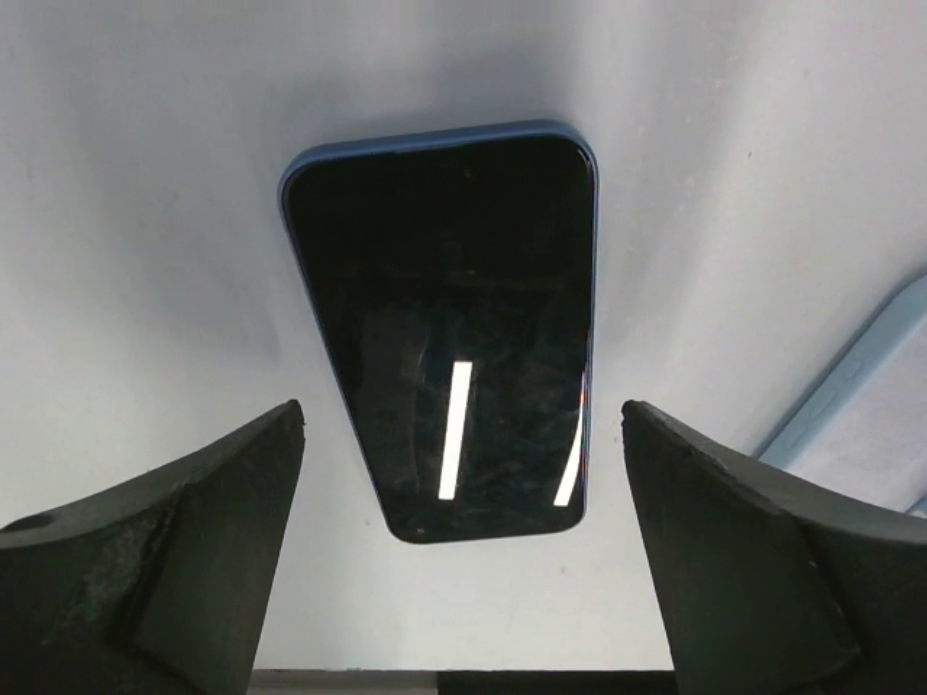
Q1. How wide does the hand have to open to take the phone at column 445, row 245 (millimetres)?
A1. about 70 mm

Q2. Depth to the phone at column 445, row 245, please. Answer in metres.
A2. about 0.134 m

